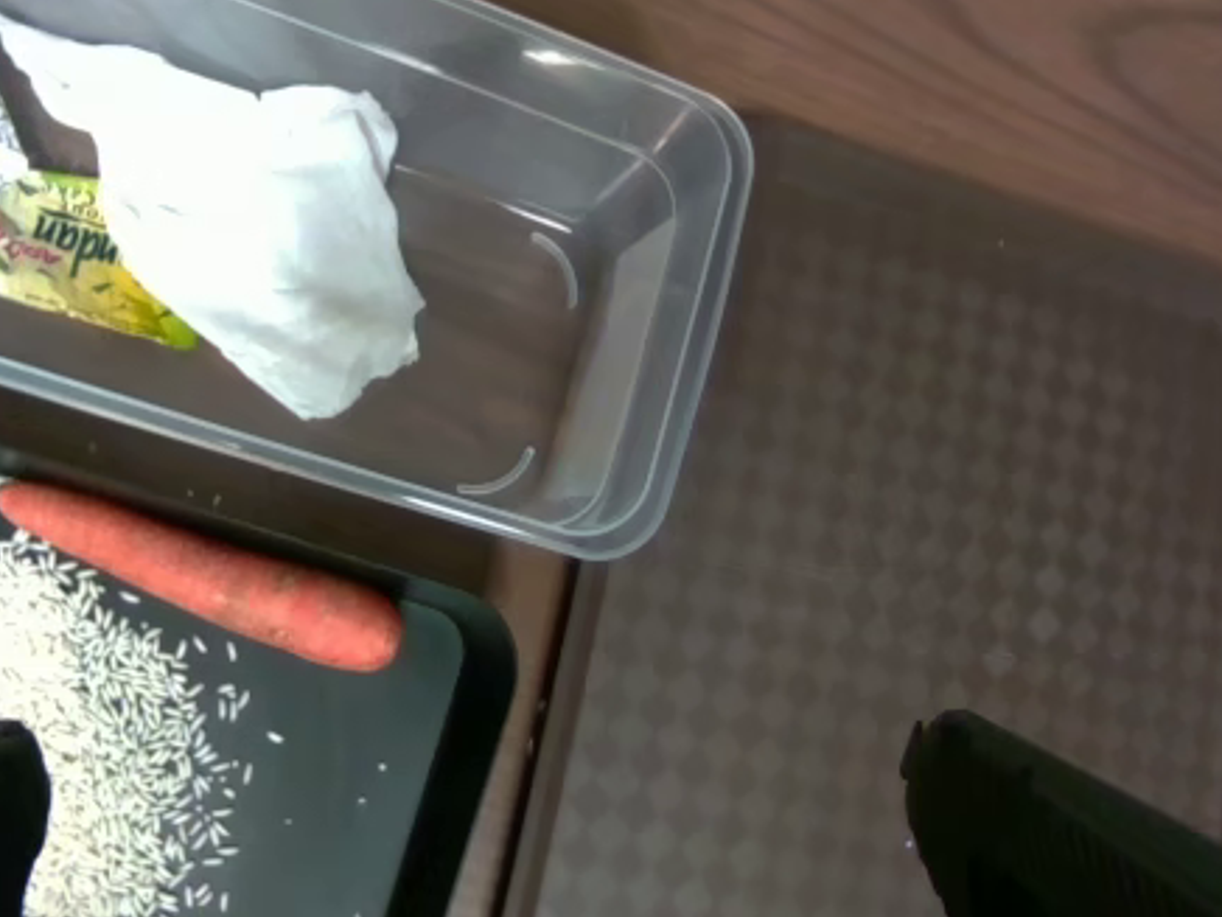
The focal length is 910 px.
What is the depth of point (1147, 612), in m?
0.37
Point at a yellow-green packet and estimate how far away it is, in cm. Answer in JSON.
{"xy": [40, 259], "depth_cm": 29.0}
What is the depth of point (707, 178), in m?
0.26
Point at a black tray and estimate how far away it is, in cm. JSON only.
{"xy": [376, 780], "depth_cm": 30.7}
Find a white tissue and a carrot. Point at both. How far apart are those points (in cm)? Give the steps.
White tissue: at (245, 206), depth ≈ 29.1 cm
Carrot: at (301, 609), depth ≈ 28.4 cm
Offset in the image plane ≈ 12.9 cm
Depth offset = 29.1 - 28.4 = 0.7 cm
Total distance = √(offset in the image plane² + depth offset²) = √(12.9² + 0.7²) = 12.9 cm
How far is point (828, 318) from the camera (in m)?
0.36
